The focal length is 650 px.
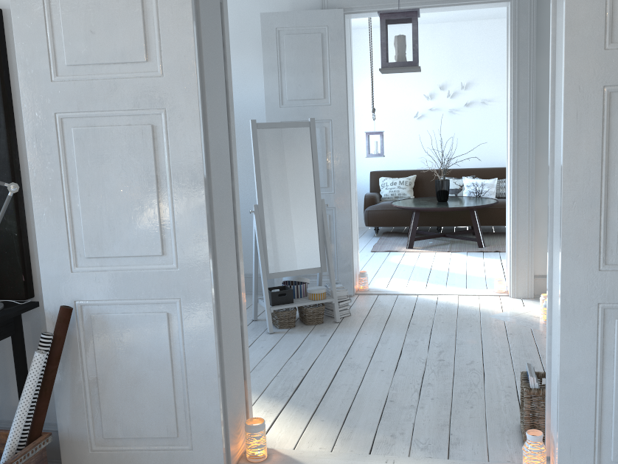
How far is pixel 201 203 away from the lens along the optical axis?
2.47m

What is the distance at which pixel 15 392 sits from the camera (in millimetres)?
2896

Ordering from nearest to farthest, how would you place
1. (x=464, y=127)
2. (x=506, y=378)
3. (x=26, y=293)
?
1. (x=26, y=293)
2. (x=506, y=378)
3. (x=464, y=127)

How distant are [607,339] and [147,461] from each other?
181 cm

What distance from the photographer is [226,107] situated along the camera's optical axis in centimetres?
269

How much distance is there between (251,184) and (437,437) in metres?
3.26

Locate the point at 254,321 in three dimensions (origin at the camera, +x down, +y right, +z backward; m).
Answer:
(0.67, -0.41, -4.95)

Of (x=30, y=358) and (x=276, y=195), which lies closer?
(x=30, y=358)

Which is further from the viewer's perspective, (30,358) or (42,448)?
(30,358)

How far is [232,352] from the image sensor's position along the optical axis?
108 inches

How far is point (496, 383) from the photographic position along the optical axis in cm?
350

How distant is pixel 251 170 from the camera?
567cm

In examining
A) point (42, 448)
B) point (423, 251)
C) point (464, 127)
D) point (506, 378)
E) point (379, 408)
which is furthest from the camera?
point (464, 127)

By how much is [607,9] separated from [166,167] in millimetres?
1602

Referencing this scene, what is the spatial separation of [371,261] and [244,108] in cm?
232

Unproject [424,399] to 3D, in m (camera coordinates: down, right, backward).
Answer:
(0.86, 0.59, -3.34)

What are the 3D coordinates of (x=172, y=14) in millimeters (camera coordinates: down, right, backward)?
(-781, -488, -2377)

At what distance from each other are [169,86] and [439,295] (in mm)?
3581

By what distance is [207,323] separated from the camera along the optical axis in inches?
100.0

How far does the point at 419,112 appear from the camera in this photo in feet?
29.9

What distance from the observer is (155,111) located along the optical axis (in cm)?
244

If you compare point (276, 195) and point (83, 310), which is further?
point (276, 195)

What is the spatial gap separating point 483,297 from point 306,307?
1.48m
